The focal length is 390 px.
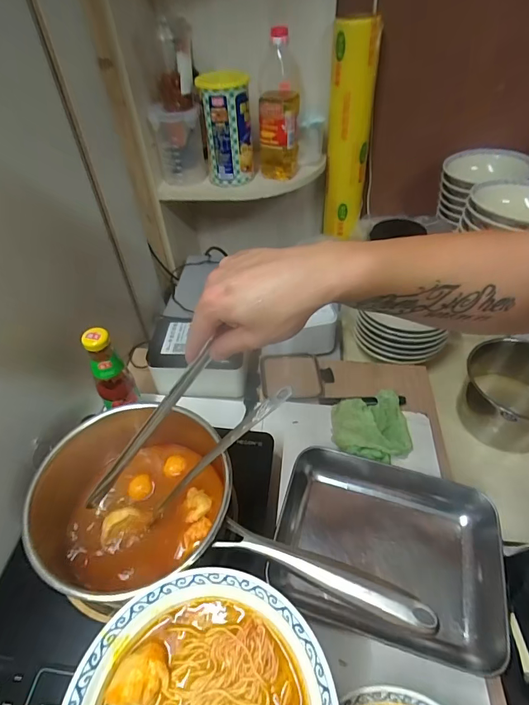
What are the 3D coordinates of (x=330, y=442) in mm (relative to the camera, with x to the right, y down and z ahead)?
(103, 140, 613)

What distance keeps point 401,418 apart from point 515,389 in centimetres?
28.2

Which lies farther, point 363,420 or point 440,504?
point 363,420

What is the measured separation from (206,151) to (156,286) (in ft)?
1.06

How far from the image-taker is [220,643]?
30.5 centimetres

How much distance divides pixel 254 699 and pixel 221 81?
917mm

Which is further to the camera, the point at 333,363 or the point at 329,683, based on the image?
the point at 333,363

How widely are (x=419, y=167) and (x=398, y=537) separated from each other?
87.9cm

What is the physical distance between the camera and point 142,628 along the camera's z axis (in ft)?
1.02

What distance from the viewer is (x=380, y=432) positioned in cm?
58.3

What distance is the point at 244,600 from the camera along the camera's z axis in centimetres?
31.8

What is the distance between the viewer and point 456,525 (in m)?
0.52

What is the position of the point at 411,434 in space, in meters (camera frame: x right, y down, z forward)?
(0.229, 0.127, 0.612)

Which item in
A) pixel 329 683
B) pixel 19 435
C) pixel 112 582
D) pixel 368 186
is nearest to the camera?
pixel 329 683

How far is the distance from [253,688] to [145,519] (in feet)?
0.67

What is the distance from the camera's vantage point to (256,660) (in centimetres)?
29.6

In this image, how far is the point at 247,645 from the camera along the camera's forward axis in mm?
304

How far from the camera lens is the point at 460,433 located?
70.0 centimetres

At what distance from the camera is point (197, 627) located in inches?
12.43

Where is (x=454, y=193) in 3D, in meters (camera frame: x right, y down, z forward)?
(0.419, -0.349, 0.867)

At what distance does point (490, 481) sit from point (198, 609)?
20.33 inches

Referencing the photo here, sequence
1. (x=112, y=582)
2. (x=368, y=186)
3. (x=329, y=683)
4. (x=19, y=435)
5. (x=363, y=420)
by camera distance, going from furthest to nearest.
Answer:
(x=368, y=186), (x=363, y=420), (x=19, y=435), (x=112, y=582), (x=329, y=683)

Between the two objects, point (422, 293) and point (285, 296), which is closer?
point (285, 296)
